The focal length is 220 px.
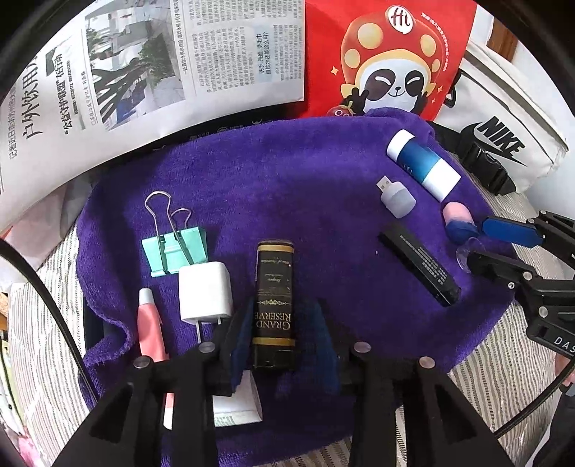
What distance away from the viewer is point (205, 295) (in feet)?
0.347

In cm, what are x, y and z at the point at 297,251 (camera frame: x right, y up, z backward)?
(0.9, -0.1, -14.7)

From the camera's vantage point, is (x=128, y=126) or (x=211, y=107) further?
(x=211, y=107)

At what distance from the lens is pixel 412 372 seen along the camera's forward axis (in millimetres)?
62

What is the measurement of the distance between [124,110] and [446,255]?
0.878 ft

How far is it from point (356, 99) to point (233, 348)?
22.9cm

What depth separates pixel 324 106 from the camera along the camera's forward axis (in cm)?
17.6

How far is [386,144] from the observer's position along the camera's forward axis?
0.192 m

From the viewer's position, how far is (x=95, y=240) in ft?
0.361

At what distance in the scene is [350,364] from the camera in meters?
0.069

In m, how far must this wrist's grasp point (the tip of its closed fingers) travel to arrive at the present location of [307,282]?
0.021

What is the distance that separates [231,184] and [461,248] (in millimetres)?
206

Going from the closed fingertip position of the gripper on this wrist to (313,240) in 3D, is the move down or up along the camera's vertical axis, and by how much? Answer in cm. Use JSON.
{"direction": "up", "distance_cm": 4.1}

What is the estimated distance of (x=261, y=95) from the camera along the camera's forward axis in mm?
137

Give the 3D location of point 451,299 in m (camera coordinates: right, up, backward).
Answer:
(0.121, -0.036, -0.123)

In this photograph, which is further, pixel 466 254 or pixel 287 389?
pixel 466 254

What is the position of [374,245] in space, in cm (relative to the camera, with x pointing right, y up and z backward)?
(6.6, 0.3, -15.1)

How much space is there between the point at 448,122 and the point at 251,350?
376mm

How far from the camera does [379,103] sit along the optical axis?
0.181 meters

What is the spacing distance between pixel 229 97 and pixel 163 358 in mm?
175

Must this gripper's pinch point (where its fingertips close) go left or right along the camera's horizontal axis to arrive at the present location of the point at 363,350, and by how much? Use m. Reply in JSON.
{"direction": "right", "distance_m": 0.030}

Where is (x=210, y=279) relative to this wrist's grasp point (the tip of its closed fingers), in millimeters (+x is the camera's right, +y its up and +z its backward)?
(-37, 19, 21)

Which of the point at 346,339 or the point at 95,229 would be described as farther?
the point at 95,229

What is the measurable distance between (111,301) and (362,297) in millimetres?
158

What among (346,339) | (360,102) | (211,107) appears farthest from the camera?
(360,102)

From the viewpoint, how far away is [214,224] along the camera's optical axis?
15.4 cm

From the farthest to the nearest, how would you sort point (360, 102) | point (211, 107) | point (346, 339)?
point (360, 102)
point (211, 107)
point (346, 339)
